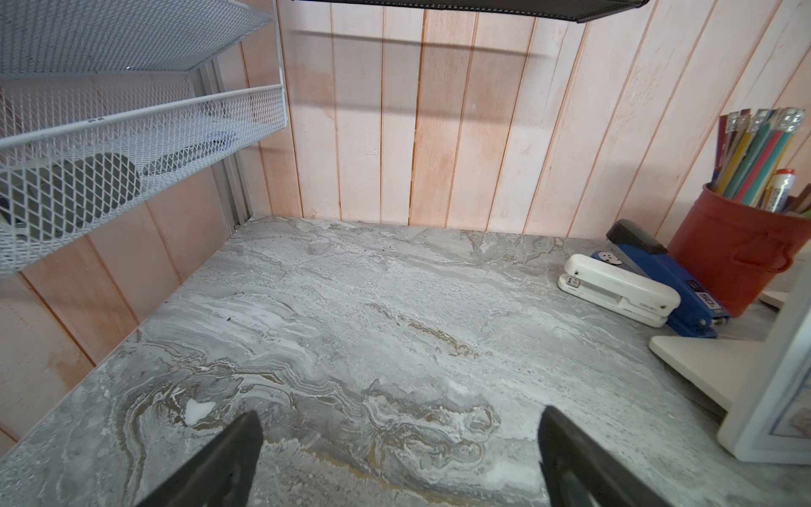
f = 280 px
How far to go forward till I'm level with the red pencil cup?
(A) 21 cm
(B) 41 cm
(C) 11 cm
Answer:
(A)
What's the along-axis gap between the gripper tips and the white stapler?
(A) 20 cm
(B) 6 cm
(C) 11 cm
Answer:
(A)
For alignment with the red pencil cup, what lateral step should the arm take?
(A) 34 cm to the right
(B) 34 cm to the left
Answer:
(A)
Which way is the white stapler from the fingertips, left or right, and how far?
(A) 23 cm to the left
(B) 23 cm to the right
Answer:
(B)
